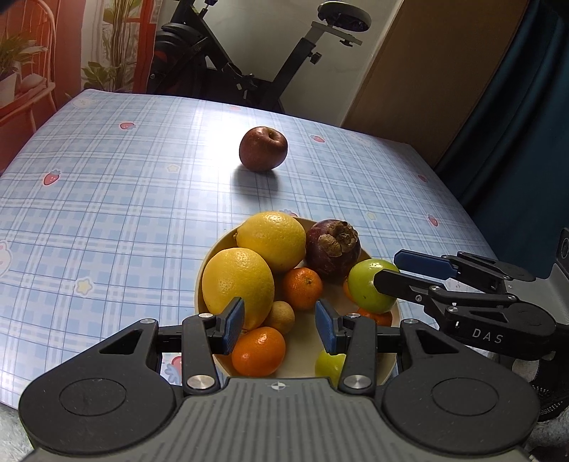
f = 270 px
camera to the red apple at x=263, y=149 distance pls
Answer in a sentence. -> From the viewpoint of this photo, the red apple at x=263, y=149 is 32.3 cm away.
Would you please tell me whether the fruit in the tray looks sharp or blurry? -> The fruit in the tray looks sharp and clear.
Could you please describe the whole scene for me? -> A round tray of assorted fruit sits on a table covered with a checked cloth, and one more fruit rests on the cloth beyond it. Black gripper jaws reach in from the bottom edge, while another black gripper on the right holds a fruit over the tray. An exercise bike and some plants can be seen in the background.
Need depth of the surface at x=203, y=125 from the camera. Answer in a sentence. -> Along the camera's viewing axis, the surface at x=203, y=125 is 40.7 cm out.
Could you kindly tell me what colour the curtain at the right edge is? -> The curtain is a dark blue-teal colour.
